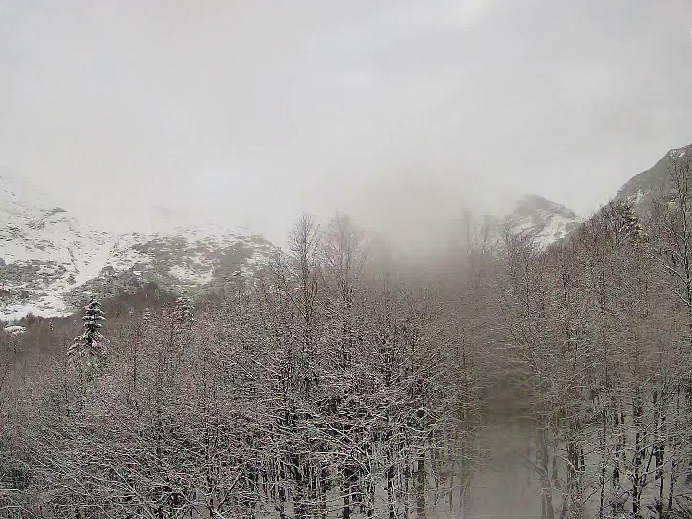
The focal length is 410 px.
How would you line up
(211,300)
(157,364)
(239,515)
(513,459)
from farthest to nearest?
(211,300) → (513,459) → (157,364) → (239,515)

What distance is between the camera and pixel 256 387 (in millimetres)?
16075

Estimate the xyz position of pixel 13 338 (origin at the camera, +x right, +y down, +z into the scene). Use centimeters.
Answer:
(-3279, 782, 4185)

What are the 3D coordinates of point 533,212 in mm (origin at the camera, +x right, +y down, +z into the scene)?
(25389, -6325, 54788)

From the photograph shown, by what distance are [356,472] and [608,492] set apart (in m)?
9.75

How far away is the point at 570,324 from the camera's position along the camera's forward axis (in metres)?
17.4

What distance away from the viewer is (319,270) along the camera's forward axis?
59.3 ft

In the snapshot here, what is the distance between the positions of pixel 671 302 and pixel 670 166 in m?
5.62

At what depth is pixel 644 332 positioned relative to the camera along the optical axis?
14856 mm

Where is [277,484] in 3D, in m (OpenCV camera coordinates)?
(-2.56, 8.49, 15.63)

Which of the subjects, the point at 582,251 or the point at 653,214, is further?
the point at 582,251

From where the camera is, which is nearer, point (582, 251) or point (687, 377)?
point (687, 377)

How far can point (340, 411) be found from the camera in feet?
47.5

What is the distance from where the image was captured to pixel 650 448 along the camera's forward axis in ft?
45.8

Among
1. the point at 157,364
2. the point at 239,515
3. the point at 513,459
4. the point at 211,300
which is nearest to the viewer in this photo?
the point at 239,515

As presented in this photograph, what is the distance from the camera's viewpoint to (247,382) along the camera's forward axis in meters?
16.5

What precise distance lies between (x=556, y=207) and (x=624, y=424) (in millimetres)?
46439

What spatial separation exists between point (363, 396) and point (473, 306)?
13092 mm

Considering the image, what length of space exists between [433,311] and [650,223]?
1165 cm

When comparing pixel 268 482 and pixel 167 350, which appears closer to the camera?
pixel 268 482

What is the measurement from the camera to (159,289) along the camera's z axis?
58.6 m

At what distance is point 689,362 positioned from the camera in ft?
45.6

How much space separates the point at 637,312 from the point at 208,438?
55.7 feet
